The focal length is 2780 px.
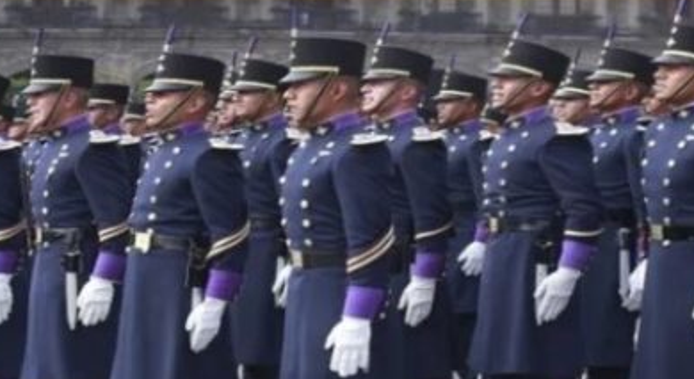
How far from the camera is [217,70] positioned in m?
10.6

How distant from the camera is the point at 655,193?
9.95m

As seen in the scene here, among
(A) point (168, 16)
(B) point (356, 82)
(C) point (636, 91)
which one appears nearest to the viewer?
(B) point (356, 82)

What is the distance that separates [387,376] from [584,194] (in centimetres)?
176

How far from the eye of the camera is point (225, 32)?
156 feet

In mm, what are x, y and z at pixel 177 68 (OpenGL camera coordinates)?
(-644, 459, -10538)

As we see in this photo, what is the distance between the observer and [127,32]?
46.8 m

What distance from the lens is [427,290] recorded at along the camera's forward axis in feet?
36.8

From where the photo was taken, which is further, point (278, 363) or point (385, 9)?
point (385, 9)

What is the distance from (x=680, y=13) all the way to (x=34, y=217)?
2.72 m

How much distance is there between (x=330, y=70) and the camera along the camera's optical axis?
31.5 ft

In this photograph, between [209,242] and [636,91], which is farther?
[636,91]

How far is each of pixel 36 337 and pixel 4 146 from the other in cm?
115

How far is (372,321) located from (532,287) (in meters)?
1.76

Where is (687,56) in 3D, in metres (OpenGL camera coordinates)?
(1.24, 0.49, -10.12)

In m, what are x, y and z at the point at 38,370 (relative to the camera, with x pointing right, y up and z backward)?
(-1.22, -0.72, -11.00)

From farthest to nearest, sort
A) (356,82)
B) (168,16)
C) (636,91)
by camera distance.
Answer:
(168,16) → (636,91) → (356,82)

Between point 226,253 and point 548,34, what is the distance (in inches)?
1580

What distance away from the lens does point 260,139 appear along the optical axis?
12594 millimetres

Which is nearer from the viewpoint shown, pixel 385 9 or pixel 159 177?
pixel 159 177

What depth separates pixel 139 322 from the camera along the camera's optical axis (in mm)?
10203

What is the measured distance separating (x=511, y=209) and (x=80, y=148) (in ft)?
5.64

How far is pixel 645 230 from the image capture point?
38.1ft
